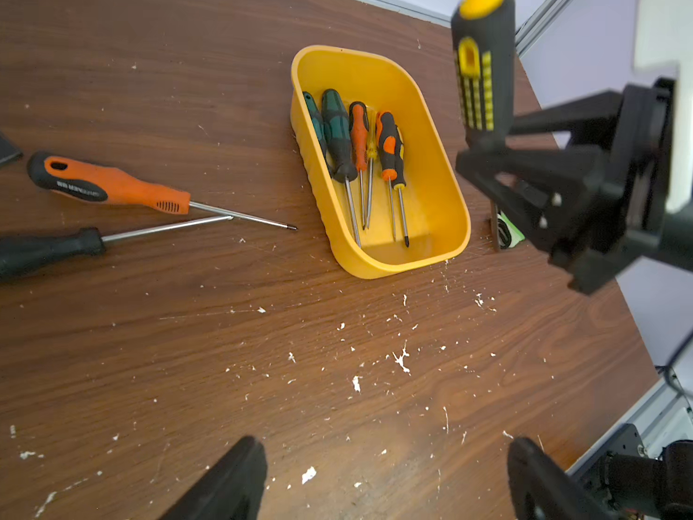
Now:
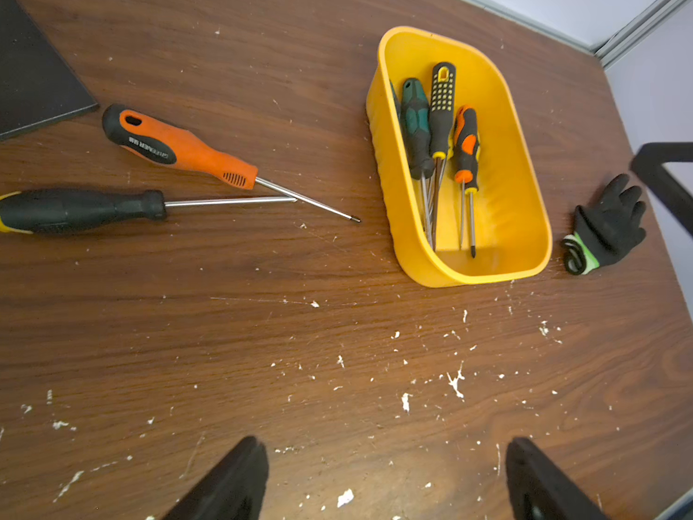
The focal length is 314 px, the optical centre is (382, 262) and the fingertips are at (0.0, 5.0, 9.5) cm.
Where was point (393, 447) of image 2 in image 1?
[349, 425]
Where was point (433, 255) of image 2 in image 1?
[360, 252]
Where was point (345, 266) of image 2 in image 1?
[287, 271]
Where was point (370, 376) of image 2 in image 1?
[320, 366]
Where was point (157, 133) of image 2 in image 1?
[85, 174]
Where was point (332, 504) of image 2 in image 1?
[296, 482]
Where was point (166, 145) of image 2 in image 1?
[95, 185]
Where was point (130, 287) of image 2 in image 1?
[79, 320]
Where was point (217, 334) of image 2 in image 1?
[170, 351]
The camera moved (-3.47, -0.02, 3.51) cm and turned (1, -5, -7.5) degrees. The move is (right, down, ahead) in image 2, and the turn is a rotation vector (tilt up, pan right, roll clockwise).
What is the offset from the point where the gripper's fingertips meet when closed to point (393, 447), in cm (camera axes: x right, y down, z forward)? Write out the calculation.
Same point in image 1: (349, 425)
Lens distortion: small
With the camera's turn undone = (349, 425) rotated by (-1, 5, 7.5) degrees = (355, 427)
Disparity in x = 355 - 393 = -38 px
Pixels from centre = 355 - 382 = -27 px
Depth = (focal length * move right - pixels from centre * move ahead) / disparity = (314 * (-3.47) - (-27) * 3.51) / (-38) = (-1089.58 - (-94.77)) / (-38) = -994.81 / (-38) = 26.2 cm
Right of the camera ≈ 0.9 cm
Down from the camera ≈ 14.3 cm
From the fingertips = (right, down, depth) - fingertips = (0.9, 14.3, 26.2) - (0.0, 5.0, 9.5) = (0.9, 9.3, 16.7) cm
If I closed now, would that point be between the fingertips? no
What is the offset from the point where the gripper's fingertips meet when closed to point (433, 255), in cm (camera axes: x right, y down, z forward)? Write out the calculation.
Same point in image 1: (360, 252)
Lens distortion: small
With the camera's turn undone = (360, 252) rotated by (-1, 5, 7.5) degrees = (388, 256)
Disparity in x = 388 - 433 = -45 px
Pixels from centre = 388 - 382 = 6 px
Depth = (focal length * move right - pixels from centre * move ahead) / disparity = (314 * (-3.47) - 6 * 3.51) / (-45) = (-1089.58 - 21.06) / (-45) = -1110.64 / (-45) = 24.7 cm
Right of the camera = (x - centre x) * depth / focal length = (433 - 382) * 24.7 / 314 = 4.0 cm
Down from the camera = (y - centre y) * depth / focal length = (255 - 262) * 24.7 / 314 = -0.6 cm
From the fingertips = (right, down, depth) - fingertips = (4.0, -0.6, 24.7) - (0.0, 5.0, 9.5) = (4.0, -5.6, 15.2) cm
If I closed now, would that point be between the fingertips? no
